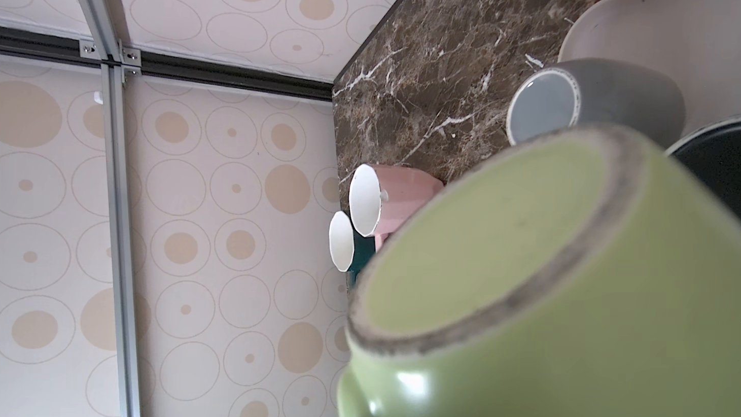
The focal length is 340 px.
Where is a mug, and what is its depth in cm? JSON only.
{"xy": [579, 92], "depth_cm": 20.2}
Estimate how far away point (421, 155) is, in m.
0.496
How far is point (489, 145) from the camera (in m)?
0.388
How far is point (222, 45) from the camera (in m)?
0.640
